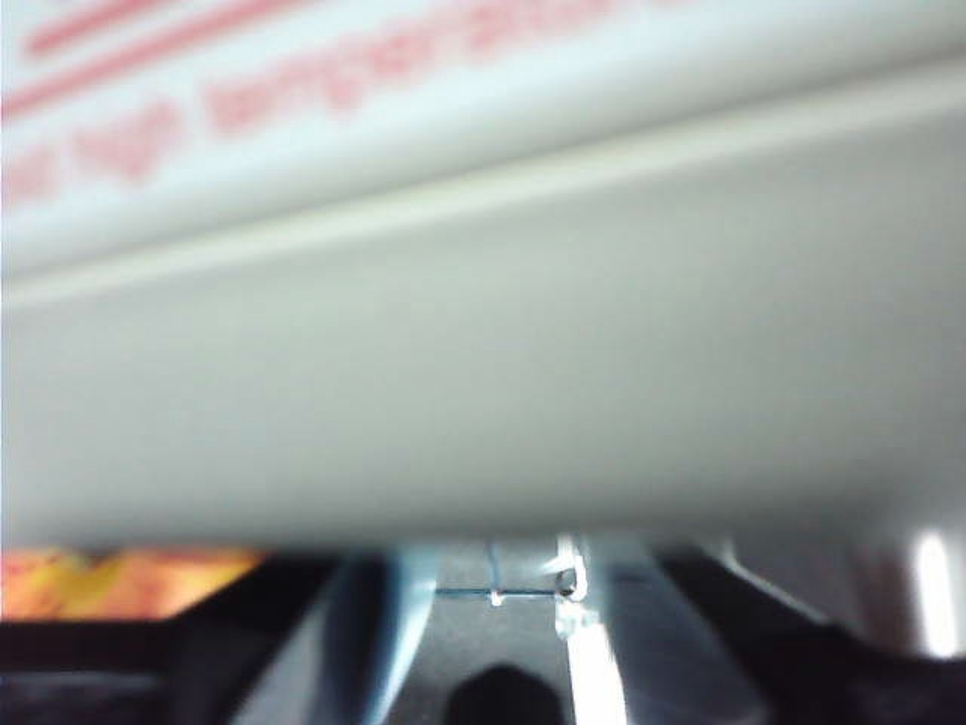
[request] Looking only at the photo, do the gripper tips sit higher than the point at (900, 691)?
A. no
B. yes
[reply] B
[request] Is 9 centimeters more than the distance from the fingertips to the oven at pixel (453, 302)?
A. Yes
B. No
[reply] A
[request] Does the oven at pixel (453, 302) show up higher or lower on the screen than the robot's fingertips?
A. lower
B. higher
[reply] B
